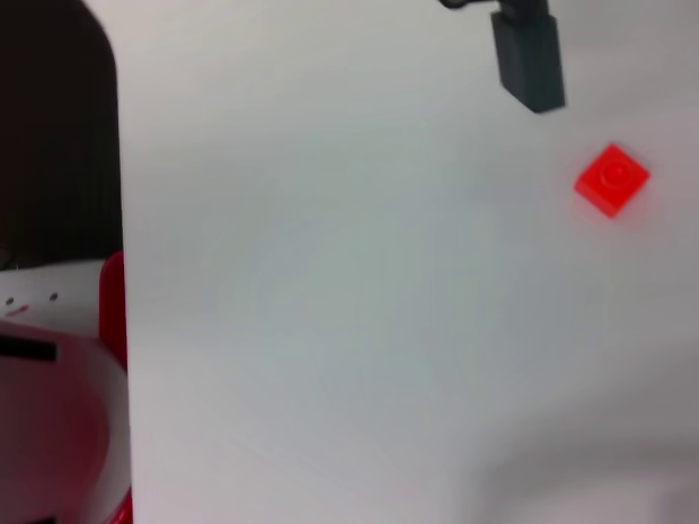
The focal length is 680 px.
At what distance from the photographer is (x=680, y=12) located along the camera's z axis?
226mm

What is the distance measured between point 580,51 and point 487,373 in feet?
0.368

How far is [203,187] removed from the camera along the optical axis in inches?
9.90

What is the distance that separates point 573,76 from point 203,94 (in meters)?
0.133

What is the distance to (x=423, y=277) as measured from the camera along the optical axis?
8.97 inches

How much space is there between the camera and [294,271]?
0.238m

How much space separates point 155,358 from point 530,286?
0.432ft

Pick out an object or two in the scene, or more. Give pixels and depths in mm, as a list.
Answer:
- red tile (610,179): 212 mm

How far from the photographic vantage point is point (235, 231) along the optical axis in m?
0.245

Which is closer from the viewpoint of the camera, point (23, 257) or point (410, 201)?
point (410, 201)

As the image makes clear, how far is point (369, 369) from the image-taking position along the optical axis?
0.741ft

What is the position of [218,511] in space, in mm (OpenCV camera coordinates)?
(-43, 82, 227)

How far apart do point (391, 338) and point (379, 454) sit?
0.123 feet

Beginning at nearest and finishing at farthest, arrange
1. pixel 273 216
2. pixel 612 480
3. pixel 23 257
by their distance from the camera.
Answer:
pixel 612 480 → pixel 273 216 → pixel 23 257

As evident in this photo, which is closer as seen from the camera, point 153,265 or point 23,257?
point 153,265

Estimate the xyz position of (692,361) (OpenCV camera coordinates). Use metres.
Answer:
(0.103, 0.030, 0.206)

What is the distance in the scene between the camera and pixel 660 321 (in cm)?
21.0

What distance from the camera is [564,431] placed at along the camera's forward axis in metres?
0.209
